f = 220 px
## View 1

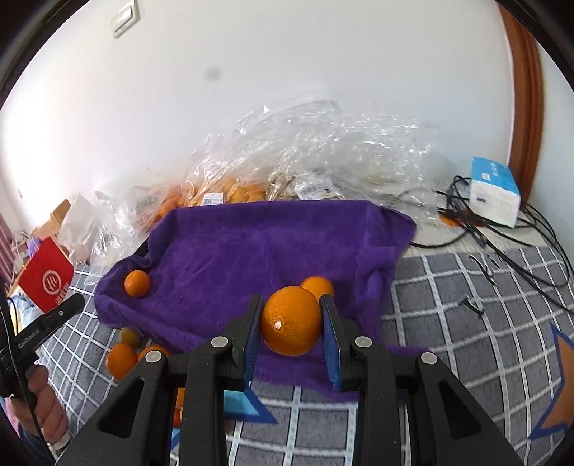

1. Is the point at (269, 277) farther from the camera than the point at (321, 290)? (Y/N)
Y
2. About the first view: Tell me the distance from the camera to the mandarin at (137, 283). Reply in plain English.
That's 9.3 in.
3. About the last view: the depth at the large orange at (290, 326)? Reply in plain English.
The camera is 3.7 in from the large orange at (290, 326).
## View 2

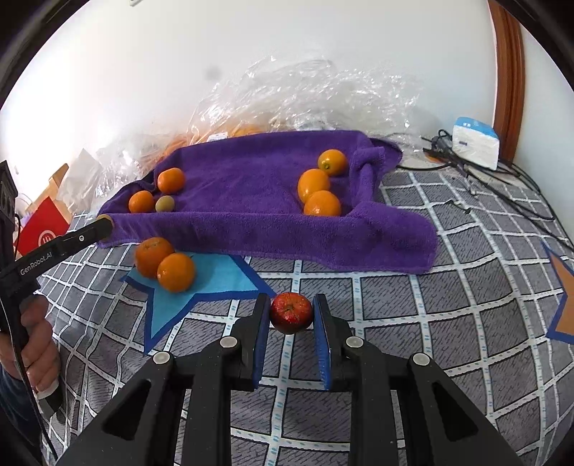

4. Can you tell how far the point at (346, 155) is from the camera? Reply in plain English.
About 10.8 in.
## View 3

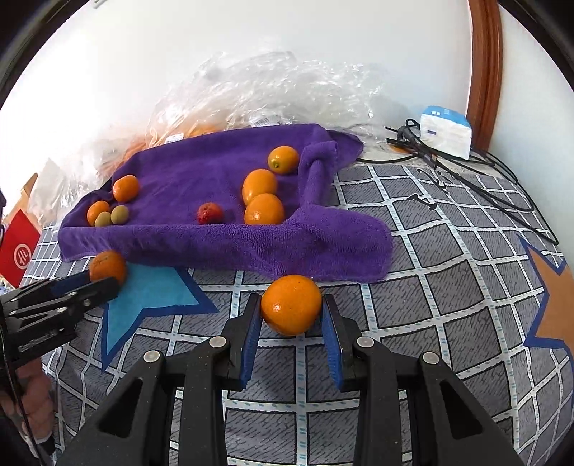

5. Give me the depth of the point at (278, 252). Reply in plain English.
It's about 5.4 in away.
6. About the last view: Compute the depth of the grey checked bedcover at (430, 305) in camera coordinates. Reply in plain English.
I'd say 4.6 in.
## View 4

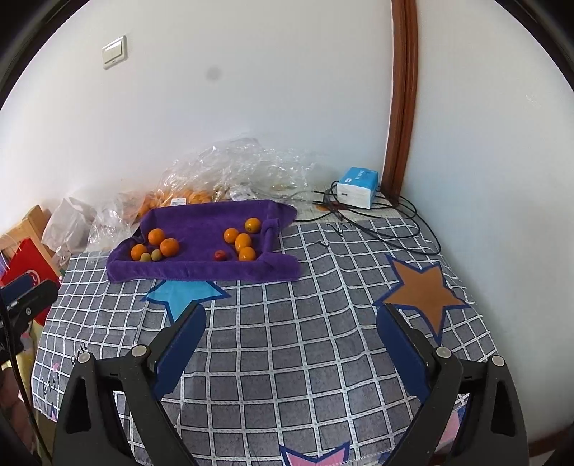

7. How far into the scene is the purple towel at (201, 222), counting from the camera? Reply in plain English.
The camera is 19.8 in from the purple towel at (201, 222).
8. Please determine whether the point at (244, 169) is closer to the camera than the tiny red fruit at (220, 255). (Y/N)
N
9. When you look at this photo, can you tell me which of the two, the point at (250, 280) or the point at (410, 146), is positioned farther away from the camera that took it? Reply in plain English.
Farther: the point at (410, 146)
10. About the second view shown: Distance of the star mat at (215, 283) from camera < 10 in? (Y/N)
Y
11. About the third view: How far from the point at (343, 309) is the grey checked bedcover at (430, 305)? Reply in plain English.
Somewhere around 2.3 in.
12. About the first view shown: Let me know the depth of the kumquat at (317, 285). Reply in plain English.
It's about 7.3 in away.
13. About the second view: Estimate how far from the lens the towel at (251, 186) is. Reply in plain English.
Close to 10.1 in.
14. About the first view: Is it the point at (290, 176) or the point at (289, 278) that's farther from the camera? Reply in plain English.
The more distant is the point at (290, 176).
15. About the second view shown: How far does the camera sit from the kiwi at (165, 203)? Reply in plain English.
9.4 in from the camera.
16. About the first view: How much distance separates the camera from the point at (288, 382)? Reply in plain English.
About 5.5 in.
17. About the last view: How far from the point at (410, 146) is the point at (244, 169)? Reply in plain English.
Looks like 19.3 in.
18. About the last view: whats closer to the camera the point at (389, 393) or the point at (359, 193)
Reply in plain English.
Closer: the point at (389, 393)
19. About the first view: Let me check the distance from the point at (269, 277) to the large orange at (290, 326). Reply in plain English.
I get 5.7 in.
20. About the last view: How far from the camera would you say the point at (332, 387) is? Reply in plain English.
It's roughly 9.0 in from the lens.
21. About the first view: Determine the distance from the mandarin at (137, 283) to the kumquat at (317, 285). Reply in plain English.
approx 9.1 in
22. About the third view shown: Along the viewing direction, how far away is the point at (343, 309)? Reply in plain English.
Maybe 5.1 in.
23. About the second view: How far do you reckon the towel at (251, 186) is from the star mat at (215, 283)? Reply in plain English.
Straight line: 5.3 in.
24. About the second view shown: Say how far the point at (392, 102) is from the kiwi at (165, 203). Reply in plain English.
I'd say 15.2 in.
